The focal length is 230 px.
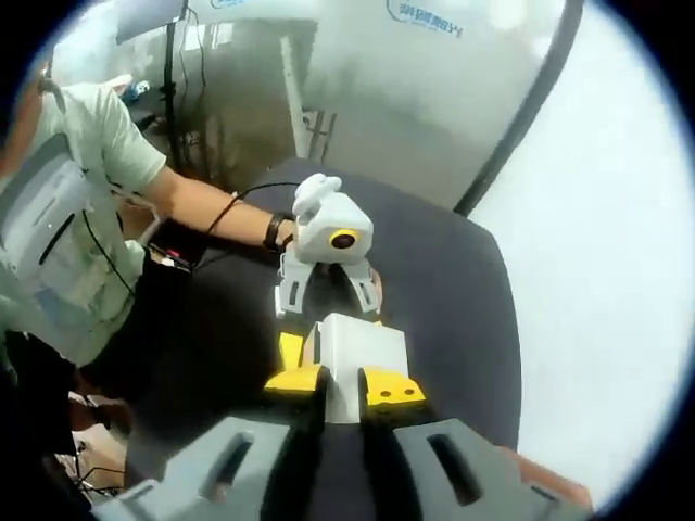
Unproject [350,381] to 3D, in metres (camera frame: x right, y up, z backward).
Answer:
(0.003, -0.074, -0.124)

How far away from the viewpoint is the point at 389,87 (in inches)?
23.35

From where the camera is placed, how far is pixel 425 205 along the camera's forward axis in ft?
1.96

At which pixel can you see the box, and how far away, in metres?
(359,345), 0.148 metres

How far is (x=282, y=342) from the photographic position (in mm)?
190

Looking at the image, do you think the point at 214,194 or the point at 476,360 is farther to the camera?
the point at 476,360

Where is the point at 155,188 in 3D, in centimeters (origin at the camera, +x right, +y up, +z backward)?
(-30.7, 11.5, -26.3)

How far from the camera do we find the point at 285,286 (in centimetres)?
22.0

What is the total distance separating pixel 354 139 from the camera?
2.587ft

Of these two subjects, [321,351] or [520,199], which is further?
[520,199]

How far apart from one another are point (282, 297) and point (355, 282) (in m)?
0.08

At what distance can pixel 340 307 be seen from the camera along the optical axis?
254 millimetres

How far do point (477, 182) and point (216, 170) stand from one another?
124.0 cm

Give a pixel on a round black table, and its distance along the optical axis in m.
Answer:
(446, 282), 0.451 m

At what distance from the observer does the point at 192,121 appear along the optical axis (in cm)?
76.1

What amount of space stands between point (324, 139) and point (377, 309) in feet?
2.55

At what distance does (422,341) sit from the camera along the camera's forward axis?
1.176 ft

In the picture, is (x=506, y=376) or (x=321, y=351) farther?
(x=506, y=376)

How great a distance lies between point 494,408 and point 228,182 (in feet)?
4.54
